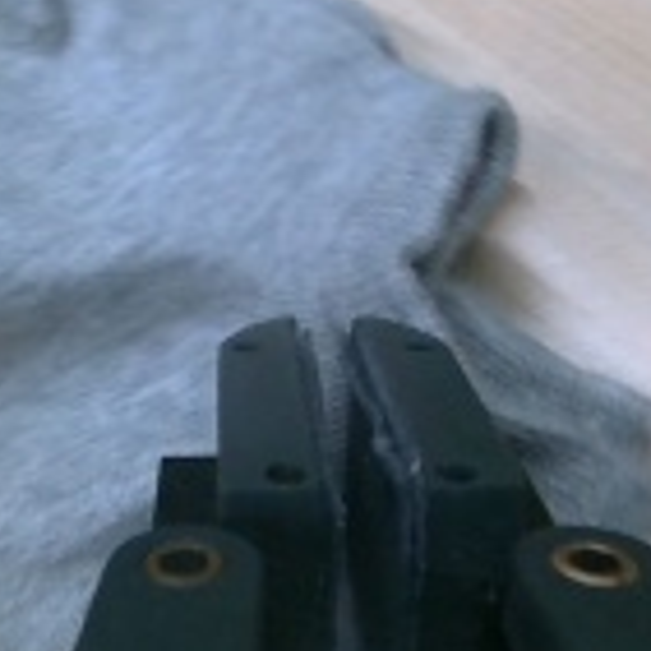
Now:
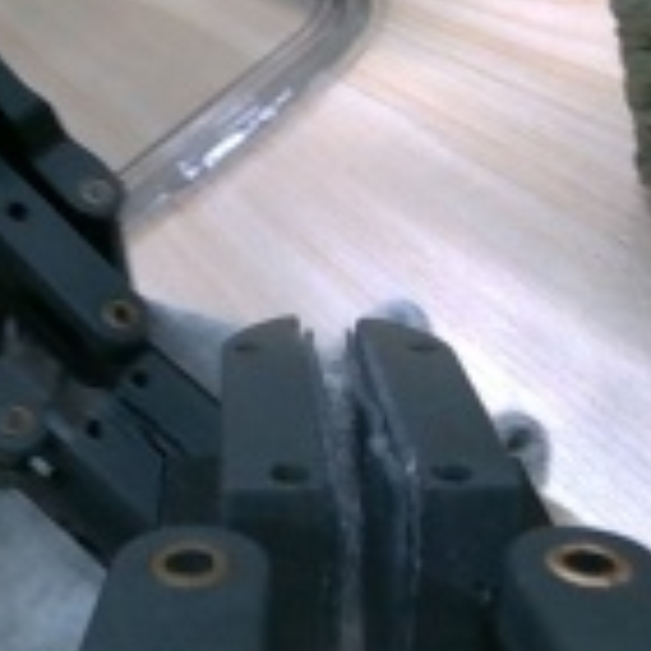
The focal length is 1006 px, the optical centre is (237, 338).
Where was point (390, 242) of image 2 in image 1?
out of view
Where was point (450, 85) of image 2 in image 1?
out of view
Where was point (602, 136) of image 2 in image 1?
out of view
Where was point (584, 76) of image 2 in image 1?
out of view
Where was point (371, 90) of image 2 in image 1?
out of view
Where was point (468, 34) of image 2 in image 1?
out of view
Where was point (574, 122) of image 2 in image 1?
out of view
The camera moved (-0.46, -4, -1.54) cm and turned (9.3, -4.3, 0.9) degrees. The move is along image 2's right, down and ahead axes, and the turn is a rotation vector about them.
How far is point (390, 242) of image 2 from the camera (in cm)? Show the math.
In image 1: out of view, so can't triangulate
Estimated depth ≈ 20.2 cm
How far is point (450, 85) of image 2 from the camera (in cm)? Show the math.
In image 1: out of view, so can't triangulate
Estimated depth ≈ 22.3 cm
